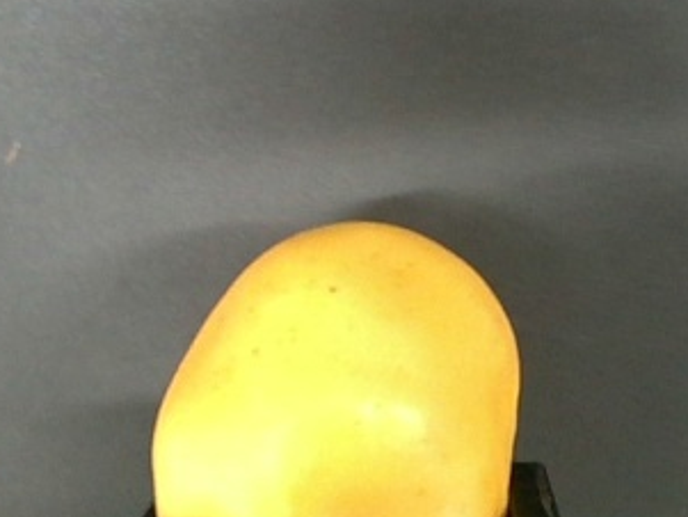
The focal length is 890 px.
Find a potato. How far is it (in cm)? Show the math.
Pixel: (334, 431)
Edge pixels: (156, 487), (506, 487)
Apparent size = 506 − 156 = 350 px
Actual size ≈ 5.3 cm
Distance = focal length × actual size ÷ apparent size = 890 × 5.3 ÷ 350 = 13.5 cm
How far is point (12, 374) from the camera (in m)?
0.176
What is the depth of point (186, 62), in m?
0.161
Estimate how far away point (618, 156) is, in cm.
17.0
